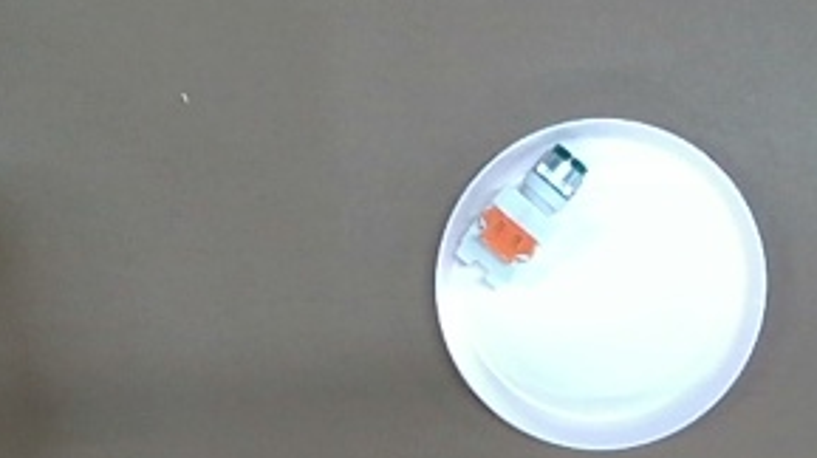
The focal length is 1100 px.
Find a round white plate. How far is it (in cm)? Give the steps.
Location: (609, 303)
Edge pixels: (484, 168), (718, 402)
Apparent size = sqrt((718 - 484)**2 + (402 - 168)**2) = 331 px
Real size ~ 18.6 cm
Depth = focal length * real size / apparent size = 1100 * 18.6 / 331 = 61.8 cm
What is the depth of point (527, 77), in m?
0.612
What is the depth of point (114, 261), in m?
0.631
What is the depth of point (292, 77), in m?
0.614
